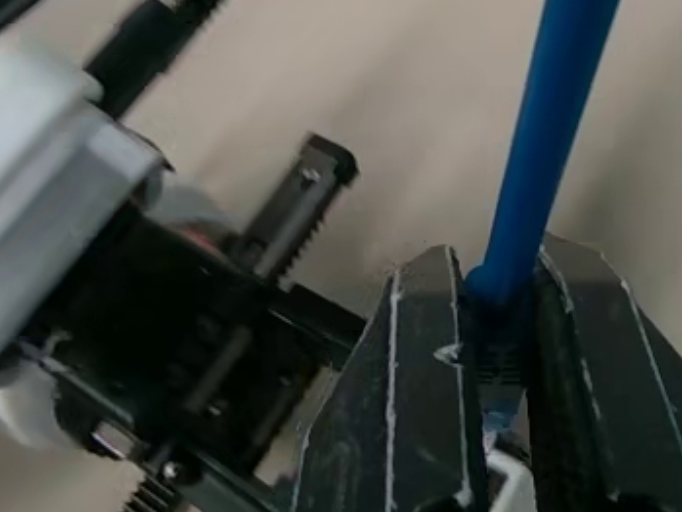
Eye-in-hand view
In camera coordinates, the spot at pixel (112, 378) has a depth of 5.6 inches.
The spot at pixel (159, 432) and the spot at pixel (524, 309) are 3.4 inches apart.
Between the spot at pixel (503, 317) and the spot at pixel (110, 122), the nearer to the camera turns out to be the spot at pixel (503, 317).
